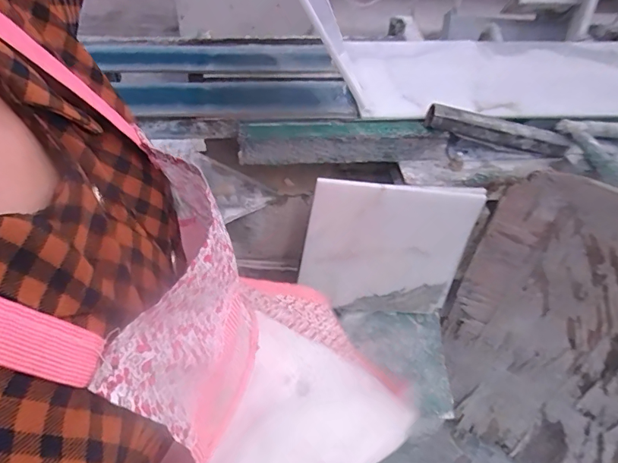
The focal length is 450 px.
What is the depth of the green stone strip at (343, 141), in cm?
80.2
